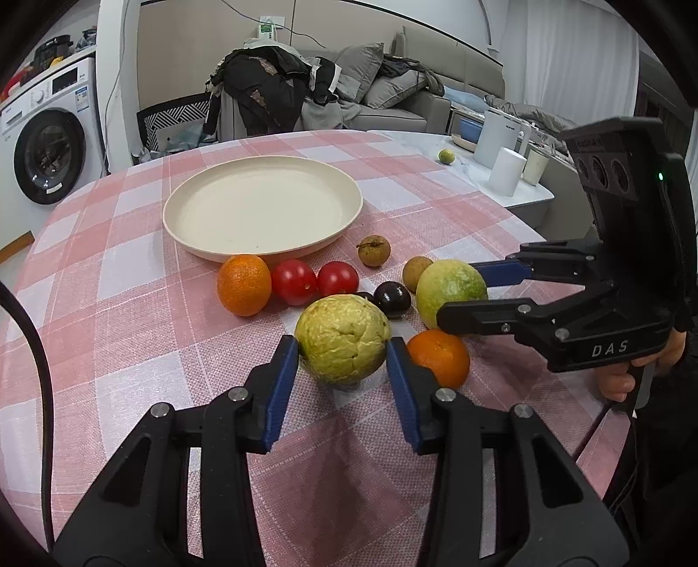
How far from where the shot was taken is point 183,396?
134 millimetres

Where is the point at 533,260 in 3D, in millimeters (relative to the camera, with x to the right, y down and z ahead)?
(121, -9, 139)

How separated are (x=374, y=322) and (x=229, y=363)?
0.102 meters

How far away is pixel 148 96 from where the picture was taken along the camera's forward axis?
121.8 cm

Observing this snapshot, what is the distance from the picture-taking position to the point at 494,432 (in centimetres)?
6.1

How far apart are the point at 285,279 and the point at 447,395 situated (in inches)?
5.17

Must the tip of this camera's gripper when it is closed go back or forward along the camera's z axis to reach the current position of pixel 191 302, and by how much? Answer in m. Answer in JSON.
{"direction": "forward", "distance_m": 0.057}

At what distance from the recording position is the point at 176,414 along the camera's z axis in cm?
6.6

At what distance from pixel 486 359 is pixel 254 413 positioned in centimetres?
17.4

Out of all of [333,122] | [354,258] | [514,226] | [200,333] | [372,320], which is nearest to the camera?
[372,320]

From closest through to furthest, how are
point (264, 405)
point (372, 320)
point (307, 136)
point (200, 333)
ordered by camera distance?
1. point (264, 405)
2. point (372, 320)
3. point (200, 333)
4. point (307, 136)

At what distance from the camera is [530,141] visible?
94.9cm

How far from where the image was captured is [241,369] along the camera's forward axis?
0.156m

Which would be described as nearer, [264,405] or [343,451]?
[264,405]

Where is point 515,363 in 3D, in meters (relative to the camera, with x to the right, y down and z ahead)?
(0.139, 0.071, 0.173)

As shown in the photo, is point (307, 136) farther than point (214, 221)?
Yes

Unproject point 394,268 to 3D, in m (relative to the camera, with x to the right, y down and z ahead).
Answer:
(0.048, -0.006, 0.239)

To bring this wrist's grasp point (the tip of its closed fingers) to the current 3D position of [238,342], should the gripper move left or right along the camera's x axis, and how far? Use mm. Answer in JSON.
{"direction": "left", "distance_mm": 71}

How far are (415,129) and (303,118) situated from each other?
0.796m

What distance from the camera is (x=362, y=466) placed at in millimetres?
120

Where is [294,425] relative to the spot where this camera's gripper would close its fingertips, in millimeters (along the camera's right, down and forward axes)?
(-27, 52, 4)

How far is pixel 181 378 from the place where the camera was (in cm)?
14.3

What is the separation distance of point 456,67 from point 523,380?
3179 millimetres

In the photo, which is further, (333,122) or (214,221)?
(333,122)

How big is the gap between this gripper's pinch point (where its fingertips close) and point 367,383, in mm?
48

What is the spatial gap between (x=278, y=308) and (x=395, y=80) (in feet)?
5.975

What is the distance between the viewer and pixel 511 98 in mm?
2510
